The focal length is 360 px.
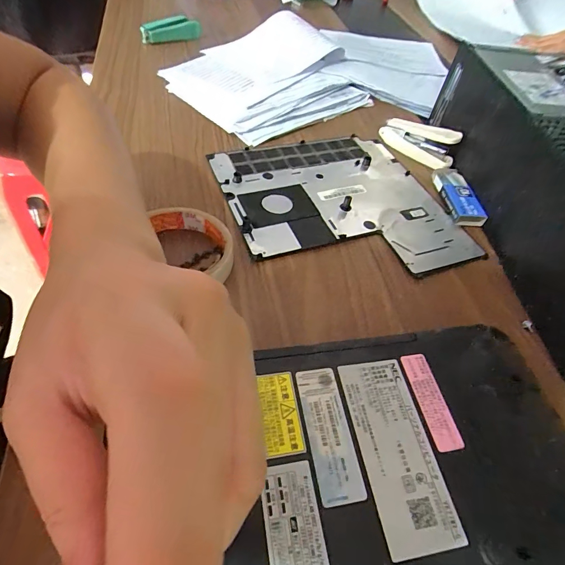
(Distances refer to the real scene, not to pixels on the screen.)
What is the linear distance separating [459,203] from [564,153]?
11.3cm

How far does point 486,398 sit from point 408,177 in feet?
0.882

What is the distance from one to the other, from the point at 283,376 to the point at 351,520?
7.8 cm

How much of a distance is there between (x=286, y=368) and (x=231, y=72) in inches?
18.29

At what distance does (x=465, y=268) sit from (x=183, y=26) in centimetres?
58.3

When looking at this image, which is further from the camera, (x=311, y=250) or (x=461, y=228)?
(x=461, y=228)

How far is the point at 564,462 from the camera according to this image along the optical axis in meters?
0.203

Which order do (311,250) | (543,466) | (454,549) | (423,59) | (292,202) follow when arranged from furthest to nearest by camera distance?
(423,59), (292,202), (311,250), (543,466), (454,549)

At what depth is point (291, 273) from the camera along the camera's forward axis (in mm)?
310

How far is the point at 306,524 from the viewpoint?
172mm

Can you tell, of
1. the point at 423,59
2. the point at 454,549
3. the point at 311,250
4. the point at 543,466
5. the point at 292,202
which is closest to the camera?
the point at 454,549

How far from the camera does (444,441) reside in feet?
0.660

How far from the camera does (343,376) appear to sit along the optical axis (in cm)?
21.9

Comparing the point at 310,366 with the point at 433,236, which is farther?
the point at 433,236

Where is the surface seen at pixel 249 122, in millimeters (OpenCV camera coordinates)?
(-39, -187, 425)

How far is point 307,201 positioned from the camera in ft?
1.210

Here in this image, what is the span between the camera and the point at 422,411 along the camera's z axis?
0.211 meters

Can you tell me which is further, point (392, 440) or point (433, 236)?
point (433, 236)

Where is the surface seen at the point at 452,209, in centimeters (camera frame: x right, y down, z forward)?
(17.6, -7.6, 37.8)

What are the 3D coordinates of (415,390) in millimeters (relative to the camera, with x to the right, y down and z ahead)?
(80, 65, 218)

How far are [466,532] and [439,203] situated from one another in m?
0.303

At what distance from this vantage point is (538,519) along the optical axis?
183mm

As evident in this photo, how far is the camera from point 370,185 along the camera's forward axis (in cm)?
39.3
